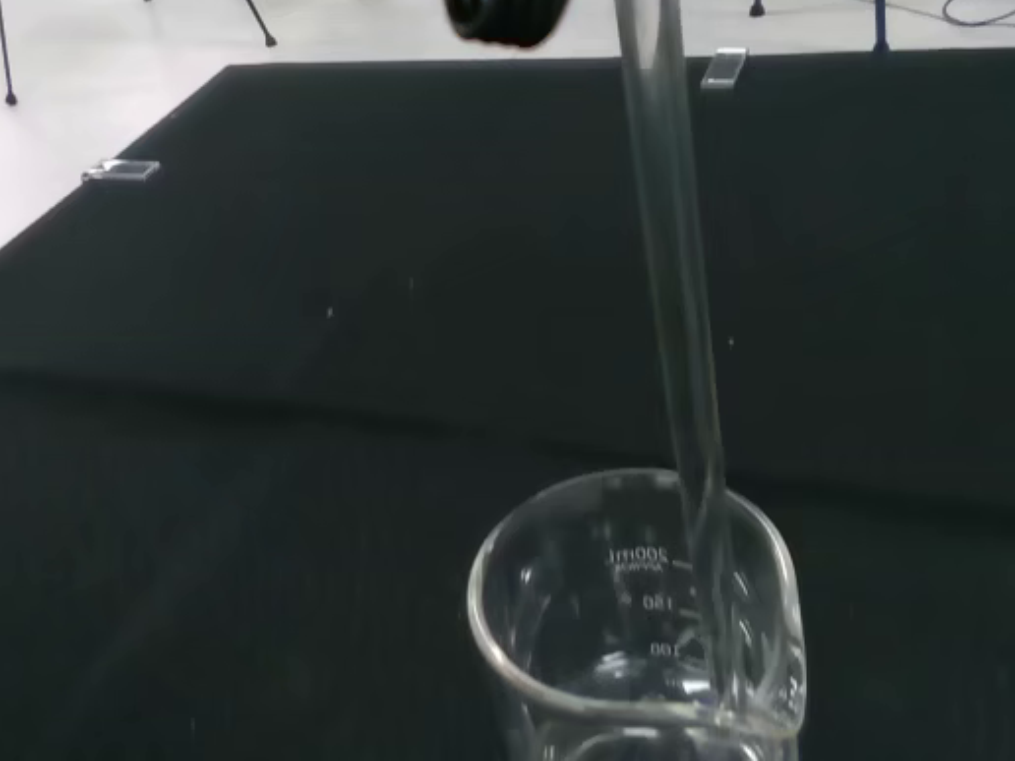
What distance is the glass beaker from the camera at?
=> The camera is 28.9cm from the glass beaker.
